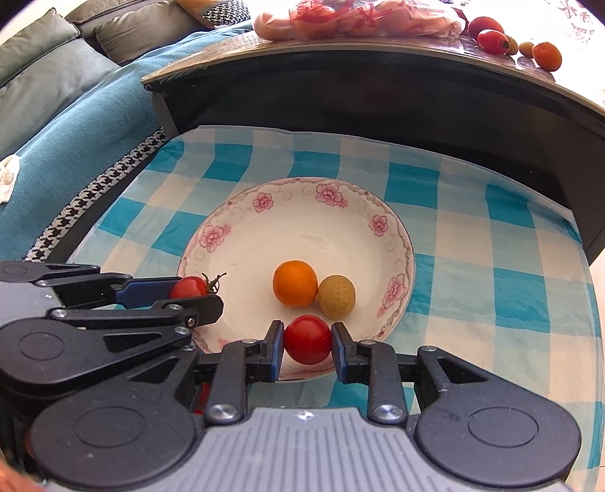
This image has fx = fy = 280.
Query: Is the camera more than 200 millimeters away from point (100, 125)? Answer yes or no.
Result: yes
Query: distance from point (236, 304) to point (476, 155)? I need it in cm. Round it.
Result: I'd say 27 centimeters.
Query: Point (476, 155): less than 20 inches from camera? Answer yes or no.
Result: yes
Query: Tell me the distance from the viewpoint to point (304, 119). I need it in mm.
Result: Point (304, 119) sits about 284 millimeters away.
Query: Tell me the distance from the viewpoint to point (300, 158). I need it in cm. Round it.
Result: Looks like 31 centimeters.
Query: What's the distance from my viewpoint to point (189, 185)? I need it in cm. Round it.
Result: Depth: 32 centimeters.
